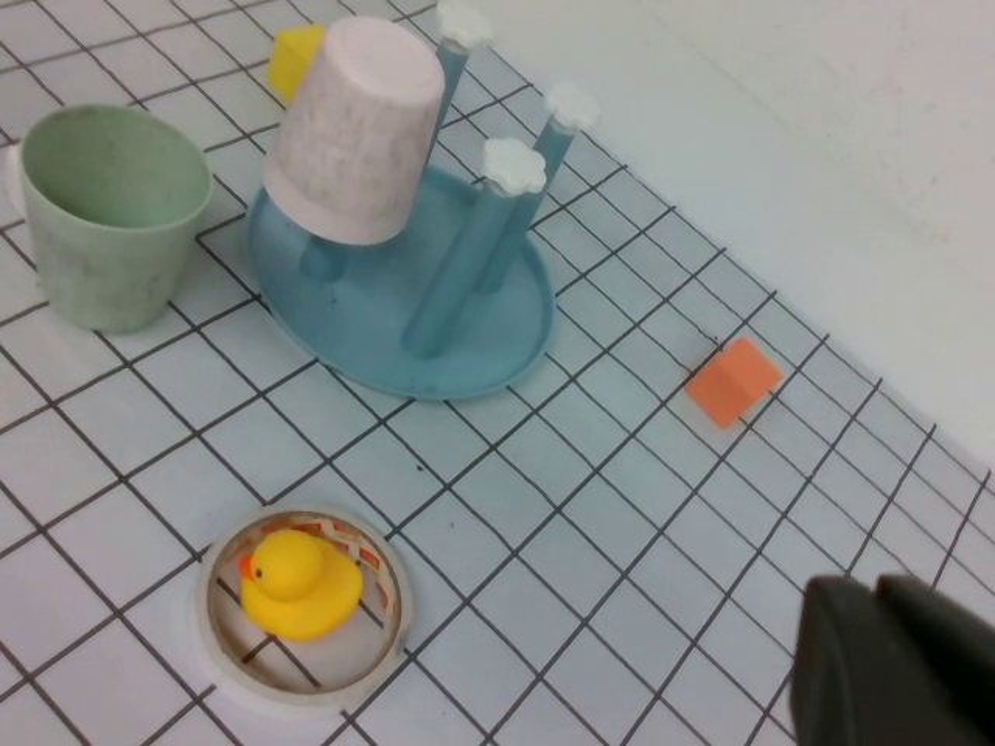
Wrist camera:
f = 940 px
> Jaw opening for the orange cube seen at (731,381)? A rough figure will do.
5 cm
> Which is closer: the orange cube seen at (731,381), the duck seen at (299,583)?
the duck
